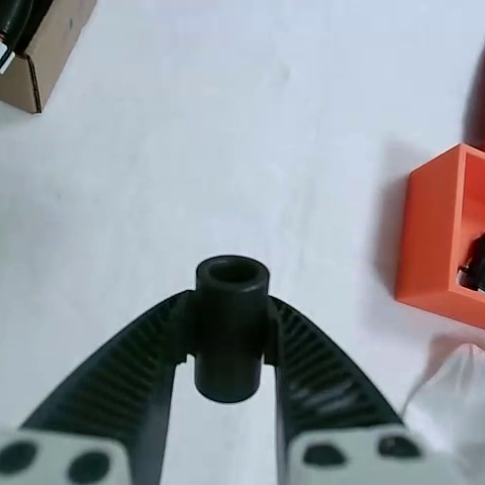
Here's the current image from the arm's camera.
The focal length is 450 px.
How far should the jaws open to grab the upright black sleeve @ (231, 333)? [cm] 2 cm
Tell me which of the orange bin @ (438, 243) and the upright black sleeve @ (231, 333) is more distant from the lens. the orange bin
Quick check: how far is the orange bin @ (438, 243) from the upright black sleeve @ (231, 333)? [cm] 20 cm
